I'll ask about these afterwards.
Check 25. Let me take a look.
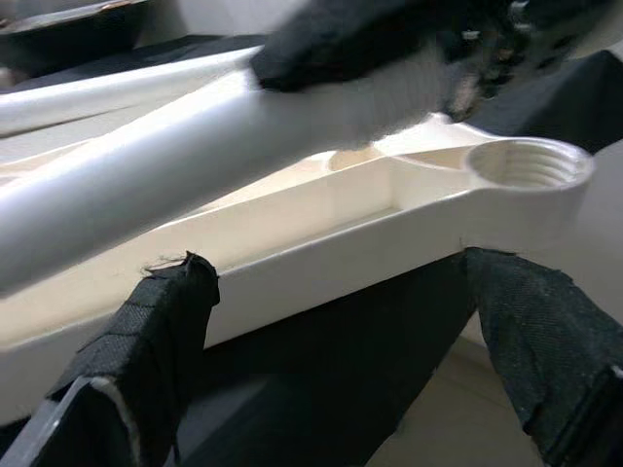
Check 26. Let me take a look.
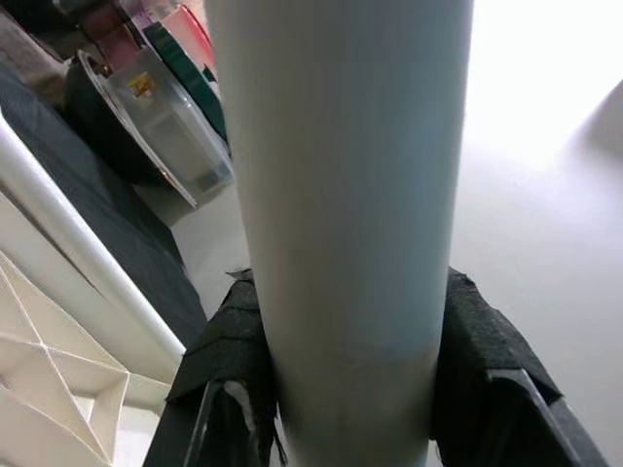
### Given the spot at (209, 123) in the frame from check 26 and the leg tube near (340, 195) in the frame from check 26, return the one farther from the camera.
spot at (209, 123) in the frame from check 26

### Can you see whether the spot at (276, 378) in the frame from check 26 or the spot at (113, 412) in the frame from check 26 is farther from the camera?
spot at (113, 412) in the frame from check 26

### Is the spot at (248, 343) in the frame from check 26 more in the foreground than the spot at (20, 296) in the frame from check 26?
Yep

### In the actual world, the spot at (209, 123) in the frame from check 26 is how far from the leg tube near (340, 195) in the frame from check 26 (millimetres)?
1029

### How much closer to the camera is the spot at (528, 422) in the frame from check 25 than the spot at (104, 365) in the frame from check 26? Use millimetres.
299

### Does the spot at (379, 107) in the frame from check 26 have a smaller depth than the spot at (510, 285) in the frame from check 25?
Yep

